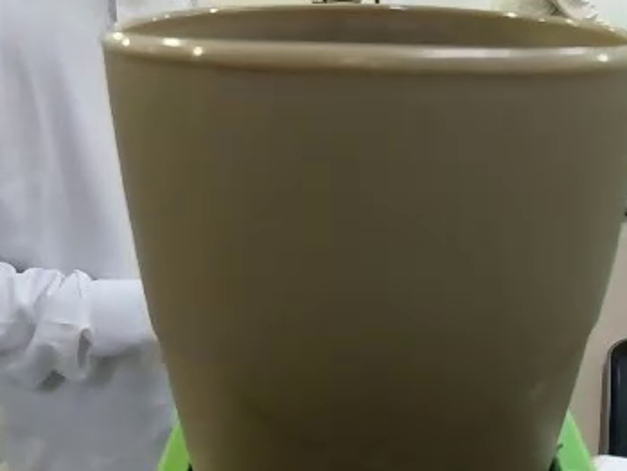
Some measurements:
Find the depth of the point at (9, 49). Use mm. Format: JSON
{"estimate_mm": 478}

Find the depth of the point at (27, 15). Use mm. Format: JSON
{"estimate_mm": 484}

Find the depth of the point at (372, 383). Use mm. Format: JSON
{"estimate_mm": 73}

